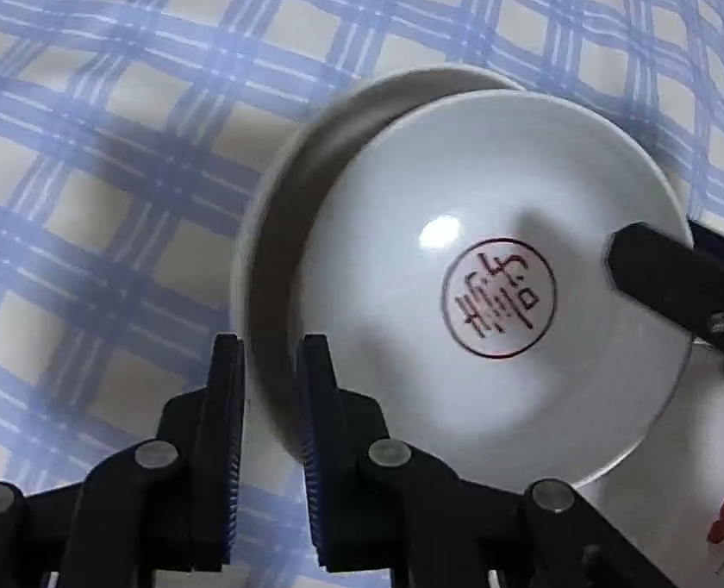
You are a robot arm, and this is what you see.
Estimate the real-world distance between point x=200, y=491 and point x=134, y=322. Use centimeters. 12.8cm
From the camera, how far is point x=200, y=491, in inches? 3.0in
